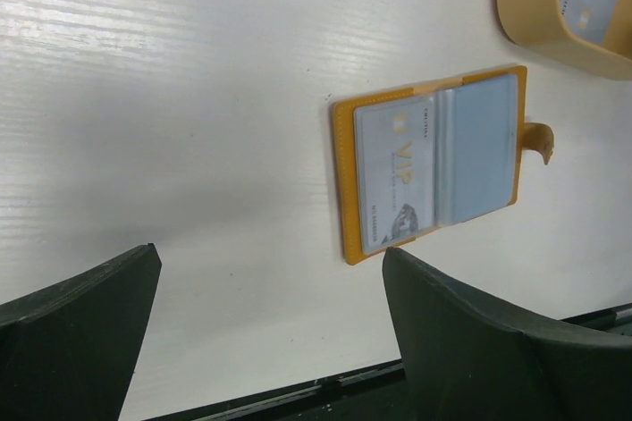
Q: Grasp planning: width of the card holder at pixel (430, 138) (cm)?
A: 9.8
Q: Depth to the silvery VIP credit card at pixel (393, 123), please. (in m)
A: 0.231
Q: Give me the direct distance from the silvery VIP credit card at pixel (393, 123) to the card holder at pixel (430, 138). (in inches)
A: 1.3
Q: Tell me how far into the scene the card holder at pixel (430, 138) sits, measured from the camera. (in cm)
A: 24.6
